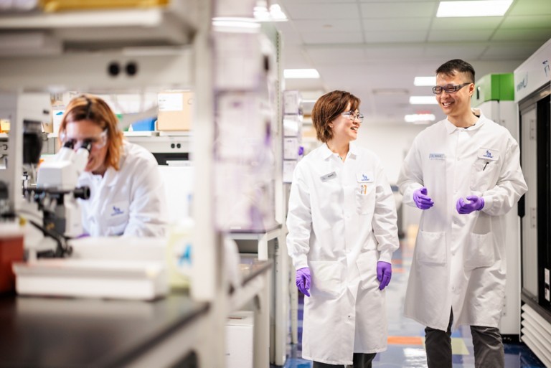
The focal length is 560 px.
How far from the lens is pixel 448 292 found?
2844 mm

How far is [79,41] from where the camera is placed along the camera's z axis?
4.77 ft

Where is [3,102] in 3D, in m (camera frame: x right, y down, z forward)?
(-0.86, -0.26, 1.76)

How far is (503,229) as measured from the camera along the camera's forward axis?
2906 mm

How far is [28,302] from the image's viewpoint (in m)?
1.37

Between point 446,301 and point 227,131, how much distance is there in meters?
1.84

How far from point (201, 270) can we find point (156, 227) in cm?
107

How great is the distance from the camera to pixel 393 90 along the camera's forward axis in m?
10.2

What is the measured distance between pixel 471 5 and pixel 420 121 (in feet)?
29.2

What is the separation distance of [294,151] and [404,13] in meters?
2.54

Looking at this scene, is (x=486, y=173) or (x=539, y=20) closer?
(x=486, y=173)

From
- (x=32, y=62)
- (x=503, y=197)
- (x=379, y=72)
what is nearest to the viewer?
(x=32, y=62)

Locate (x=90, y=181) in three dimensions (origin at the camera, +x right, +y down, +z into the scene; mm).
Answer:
(-834, -13, 2527)

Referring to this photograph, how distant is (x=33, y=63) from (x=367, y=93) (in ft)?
31.1

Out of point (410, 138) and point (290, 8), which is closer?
point (290, 8)

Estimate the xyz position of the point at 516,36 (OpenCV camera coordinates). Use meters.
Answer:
(2.84, -1.74, 6.60)

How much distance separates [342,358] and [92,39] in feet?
6.31

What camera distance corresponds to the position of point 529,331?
3.99 m

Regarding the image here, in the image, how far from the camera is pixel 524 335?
13.5 feet

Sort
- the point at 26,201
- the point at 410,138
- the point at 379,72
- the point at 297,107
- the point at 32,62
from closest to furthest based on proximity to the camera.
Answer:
1. the point at 32,62
2. the point at 26,201
3. the point at 297,107
4. the point at 379,72
5. the point at 410,138

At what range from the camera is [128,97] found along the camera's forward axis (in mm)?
2277

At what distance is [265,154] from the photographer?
1568 millimetres

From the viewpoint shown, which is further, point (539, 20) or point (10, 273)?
point (539, 20)
